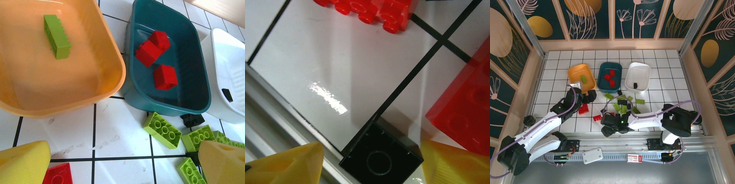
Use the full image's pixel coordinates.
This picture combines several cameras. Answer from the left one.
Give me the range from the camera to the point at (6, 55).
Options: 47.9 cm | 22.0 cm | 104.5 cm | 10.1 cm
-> 22.0 cm
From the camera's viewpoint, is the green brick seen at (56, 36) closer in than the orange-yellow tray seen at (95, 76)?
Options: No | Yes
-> Yes
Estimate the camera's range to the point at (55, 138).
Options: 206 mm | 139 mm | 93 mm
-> 206 mm
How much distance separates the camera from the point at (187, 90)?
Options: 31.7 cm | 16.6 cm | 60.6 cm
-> 31.7 cm
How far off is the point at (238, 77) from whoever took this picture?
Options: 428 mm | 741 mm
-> 428 mm
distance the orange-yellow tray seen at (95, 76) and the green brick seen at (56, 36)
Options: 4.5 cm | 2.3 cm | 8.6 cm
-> 8.6 cm
